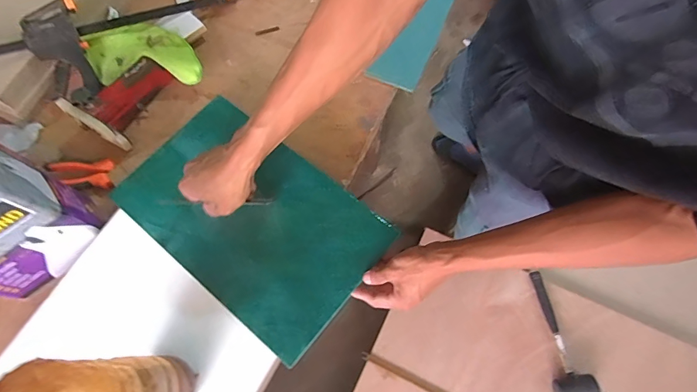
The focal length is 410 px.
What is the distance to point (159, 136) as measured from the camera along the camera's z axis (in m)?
0.724

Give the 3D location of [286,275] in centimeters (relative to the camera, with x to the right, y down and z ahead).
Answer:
(-9.1, 11.6, 59.8)

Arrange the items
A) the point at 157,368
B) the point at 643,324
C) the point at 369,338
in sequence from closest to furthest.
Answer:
the point at 157,368 → the point at 643,324 → the point at 369,338

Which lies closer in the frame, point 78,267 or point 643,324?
point 78,267

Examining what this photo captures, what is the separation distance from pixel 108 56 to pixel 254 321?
57.0 centimetres

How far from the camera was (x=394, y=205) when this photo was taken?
1.458 m

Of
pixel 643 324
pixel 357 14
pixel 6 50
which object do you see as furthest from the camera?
pixel 643 324

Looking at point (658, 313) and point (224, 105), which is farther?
point (658, 313)

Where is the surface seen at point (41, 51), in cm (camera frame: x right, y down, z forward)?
(-53.8, -25.3, 71.9)

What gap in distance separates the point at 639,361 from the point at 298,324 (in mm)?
786

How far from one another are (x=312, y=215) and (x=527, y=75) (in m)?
0.359

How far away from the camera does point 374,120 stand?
29.56 inches

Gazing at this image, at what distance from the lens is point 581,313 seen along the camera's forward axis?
906 mm

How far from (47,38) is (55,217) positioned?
35.7 cm

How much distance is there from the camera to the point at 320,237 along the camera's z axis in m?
0.617

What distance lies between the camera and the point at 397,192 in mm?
1462

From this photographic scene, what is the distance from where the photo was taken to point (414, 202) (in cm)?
146.4

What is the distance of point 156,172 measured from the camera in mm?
657

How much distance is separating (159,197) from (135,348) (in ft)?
0.729

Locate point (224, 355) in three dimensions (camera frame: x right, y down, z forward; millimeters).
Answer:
(-172, 221, 566)

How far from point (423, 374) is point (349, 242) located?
43.9cm

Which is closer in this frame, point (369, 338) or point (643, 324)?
point (643, 324)

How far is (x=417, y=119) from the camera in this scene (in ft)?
5.116
